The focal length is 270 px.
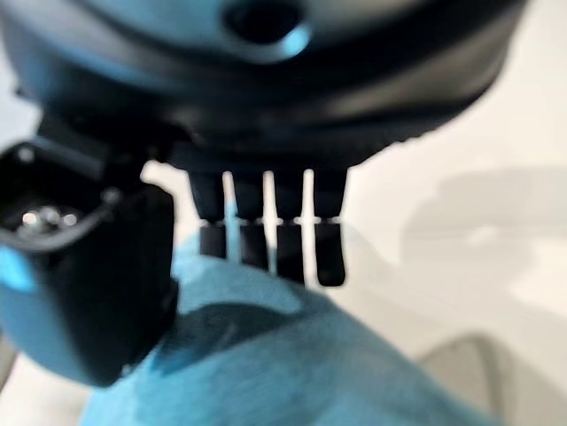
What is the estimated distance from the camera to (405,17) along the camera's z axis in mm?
43

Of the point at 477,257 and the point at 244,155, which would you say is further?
the point at 477,257

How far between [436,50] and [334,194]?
69 mm

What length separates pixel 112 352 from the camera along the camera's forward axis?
0.223 feet

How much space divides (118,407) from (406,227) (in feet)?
1.015

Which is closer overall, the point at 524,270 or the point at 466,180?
the point at 524,270

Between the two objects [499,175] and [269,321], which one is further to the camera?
[499,175]

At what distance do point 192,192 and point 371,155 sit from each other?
0.246 feet

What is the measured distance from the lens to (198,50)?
0.149ft

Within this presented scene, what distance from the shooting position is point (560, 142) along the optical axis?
0.753 feet

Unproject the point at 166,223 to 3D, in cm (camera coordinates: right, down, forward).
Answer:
(-3.0, 0.0, 7.0)

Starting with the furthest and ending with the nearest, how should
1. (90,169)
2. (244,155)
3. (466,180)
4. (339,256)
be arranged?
(466,180), (339,256), (244,155), (90,169)

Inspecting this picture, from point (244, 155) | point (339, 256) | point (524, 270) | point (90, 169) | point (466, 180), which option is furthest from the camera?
point (466, 180)

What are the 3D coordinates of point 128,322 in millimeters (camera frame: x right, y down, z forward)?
(-39, 26, 68)

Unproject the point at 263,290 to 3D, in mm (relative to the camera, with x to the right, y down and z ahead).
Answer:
(-7, 25, 98)

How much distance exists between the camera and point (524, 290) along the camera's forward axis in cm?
21.3

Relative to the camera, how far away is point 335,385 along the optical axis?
0.243 ft

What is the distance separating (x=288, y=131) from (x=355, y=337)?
0.222 feet

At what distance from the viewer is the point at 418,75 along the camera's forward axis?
49 mm

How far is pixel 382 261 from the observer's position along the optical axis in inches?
12.76

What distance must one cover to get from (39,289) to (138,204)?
0.079ft

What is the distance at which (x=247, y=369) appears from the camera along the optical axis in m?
0.076

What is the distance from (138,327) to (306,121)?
67mm
